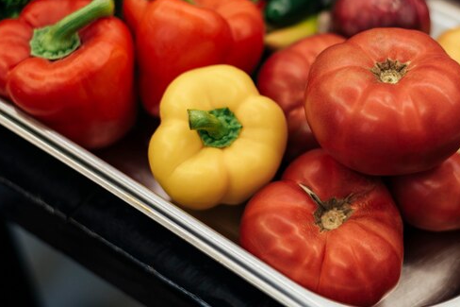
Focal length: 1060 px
The glossy red tomato @ [389, 102] is how far from the camera? A rough figure will do. Tell me briefly.
Looks like 595mm.

What distance is the red bell pepper @ [188, 25] from the camera at? A rough figure will do. Tell me briefly.
Roughly 689mm.

Could you check if the yellow bell pepper @ [216, 139] is closer to the camera than 400mm? True or false?
false

How far away does the red onion @ [380, 8] sit from the point where this was shot? A rough figure will do. Tell me briefly.
Depth: 718mm.

please estimate depth for the green pepper stem @ [69, 29]
A rough figure will do. Tell me briefly.
I'd estimate 673mm.

From where this photo was taken, how far away is the surface at [267, 129]? A rough figure will do. Tell me briefly.
Looks like 664mm.

